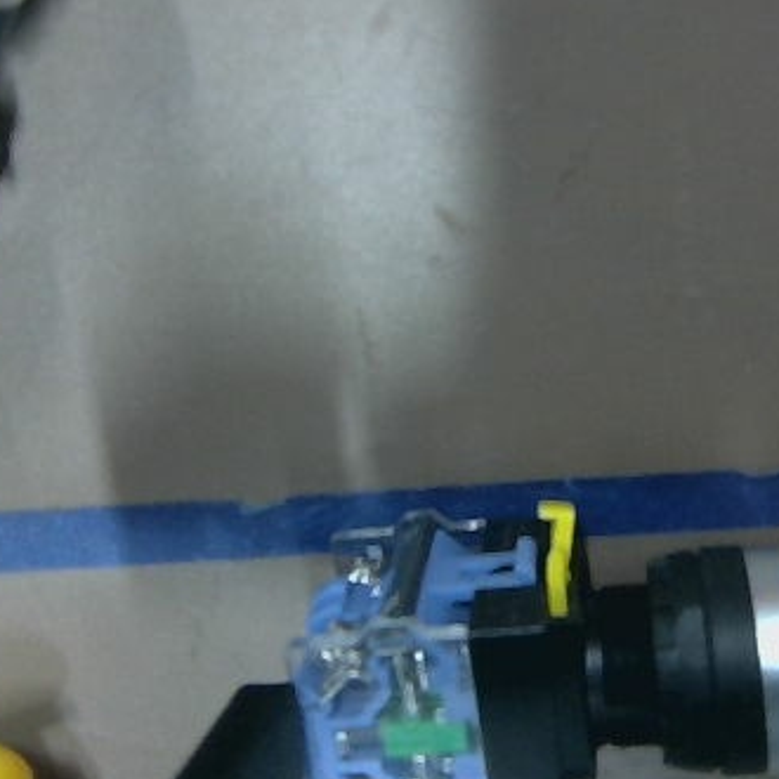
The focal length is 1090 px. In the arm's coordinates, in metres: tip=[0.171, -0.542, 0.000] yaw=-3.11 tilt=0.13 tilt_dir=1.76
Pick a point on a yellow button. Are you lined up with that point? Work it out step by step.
Yellow button: at (603, 688)
Spot straight below the gripper: (616, 654)
Error right in the image: about -0.004 m
Error up in the image: about 0.015 m (as if seen from straight overhead; perspective puts the point's pixel below the landing spot)
Image right, in the arm's axes = (cos(yaw), sin(yaw)) = (cos(-3.11), sin(-3.11)) = (-1.000, -0.032)
Image up, in the arm's axes = (-sin(yaw), cos(yaw)) = (0.032, -1.000)
Move = error right * image right + error up * image up = -0.004 * (-1.000, -0.032) + 0.015 * (0.032, -1.000) = (0.004, -0.015) m
New position = tip + move = (0.171, -0.542) + (0.004, -0.015) = (0.175, -0.557) m
Distance to move = sqrt(0.004^2 + (-0.015)^2) = 0.016 m
Lined up (within 0.02 m)? 0.016 < 0.02, so yes
